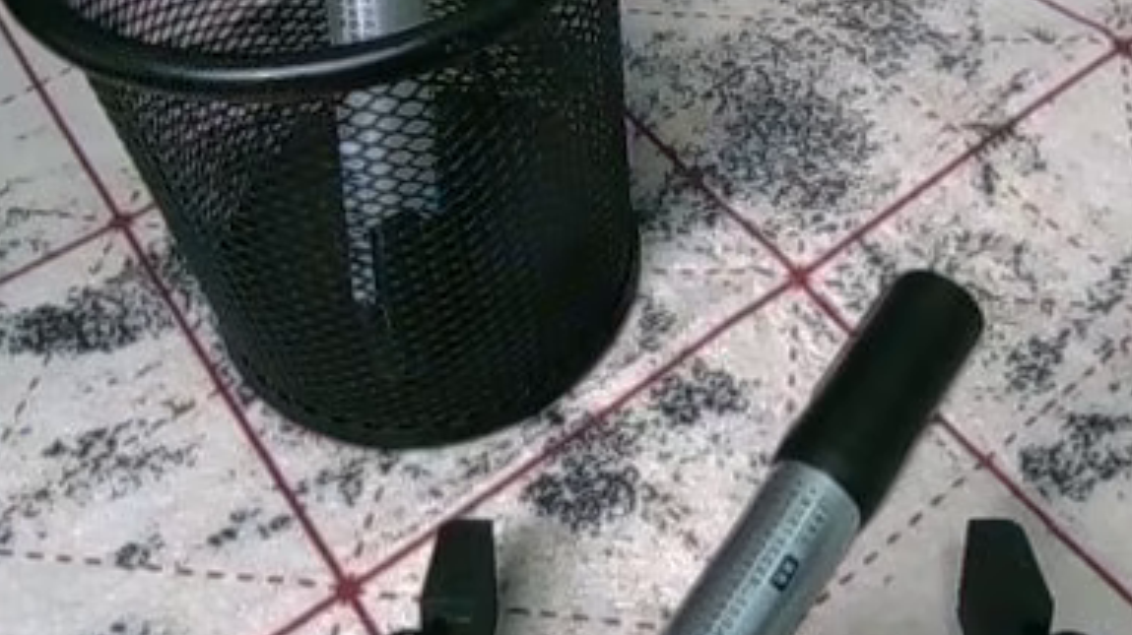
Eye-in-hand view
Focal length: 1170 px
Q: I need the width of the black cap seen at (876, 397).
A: The black cap seen at (876, 397): about 0.7 inches.
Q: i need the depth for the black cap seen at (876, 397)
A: The camera is 7.9 inches from the black cap seen at (876, 397).
